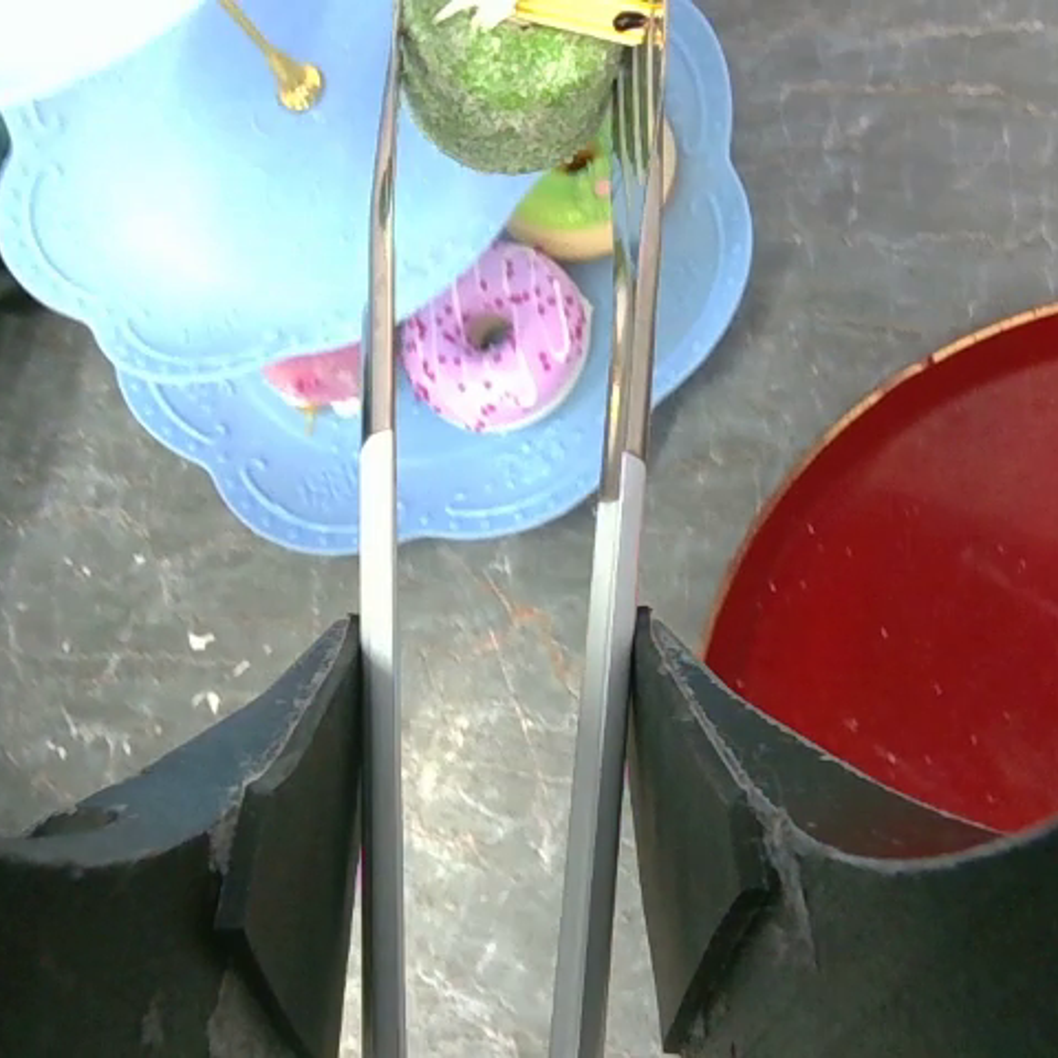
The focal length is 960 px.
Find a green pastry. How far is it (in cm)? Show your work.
Location: (505, 87)
Edges: (402, 70), (601, 121)
Span in the image = √((601 - 402)² + (121 - 70)²) = 205 px
Real span ≈ 4.0 cm
Depth = focal length · real span / span in the image = 960 · 4.0 / 205 = 18.7 cm
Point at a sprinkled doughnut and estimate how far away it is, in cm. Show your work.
Location: (492, 342)
Edges: (431, 407), (573, 285)
Span in the image = √((573 - 431)² + (407 - 285)²) = 187 px
Real span ≈ 6.5 cm
Depth = focal length · real span / span in the image = 960 · 6.5 / 187 = 33.4 cm
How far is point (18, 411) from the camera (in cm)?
42.8
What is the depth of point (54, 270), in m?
0.285
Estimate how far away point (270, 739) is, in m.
0.097
